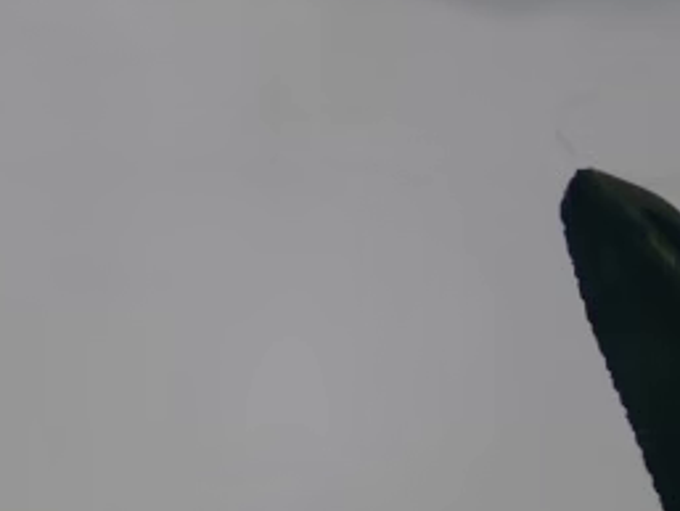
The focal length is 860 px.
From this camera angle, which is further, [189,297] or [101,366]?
[189,297]

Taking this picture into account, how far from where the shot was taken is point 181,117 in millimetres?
376

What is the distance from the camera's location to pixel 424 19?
467 millimetres

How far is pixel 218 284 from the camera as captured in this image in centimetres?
30.8

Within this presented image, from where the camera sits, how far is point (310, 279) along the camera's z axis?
319 mm

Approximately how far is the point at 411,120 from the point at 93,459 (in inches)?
8.66

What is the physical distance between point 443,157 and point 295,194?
0.072 m

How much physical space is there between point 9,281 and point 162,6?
0.680 ft

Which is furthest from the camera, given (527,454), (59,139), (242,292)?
(59,139)

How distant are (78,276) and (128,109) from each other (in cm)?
10.4

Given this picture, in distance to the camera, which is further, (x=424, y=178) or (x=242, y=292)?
(x=424, y=178)

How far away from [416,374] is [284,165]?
113 millimetres

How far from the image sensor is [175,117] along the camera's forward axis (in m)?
0.375

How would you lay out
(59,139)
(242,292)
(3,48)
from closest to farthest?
(242,292) < (59,139) < (3,48)

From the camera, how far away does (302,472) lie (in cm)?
26.1

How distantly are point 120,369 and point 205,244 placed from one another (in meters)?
0.066

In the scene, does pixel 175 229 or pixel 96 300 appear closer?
pixel 96 300

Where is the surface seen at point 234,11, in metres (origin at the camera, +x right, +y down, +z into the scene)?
(-0.056, -0.128, 0.446)

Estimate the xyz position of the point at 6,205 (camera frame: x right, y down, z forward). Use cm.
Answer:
(-13.0, -1.9, 31.8)

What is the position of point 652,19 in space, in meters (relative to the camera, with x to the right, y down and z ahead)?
(0.163, -0.127, 0.497)

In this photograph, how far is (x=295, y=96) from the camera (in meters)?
0.399

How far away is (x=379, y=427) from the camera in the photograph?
278mm

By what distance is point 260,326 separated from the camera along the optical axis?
0.980 ft
